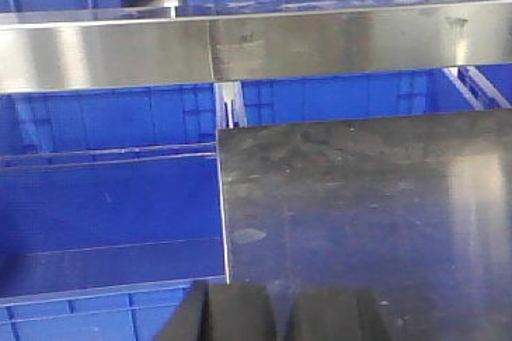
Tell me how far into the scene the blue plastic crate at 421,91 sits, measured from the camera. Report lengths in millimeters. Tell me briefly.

Roughly 1419 millimeters.

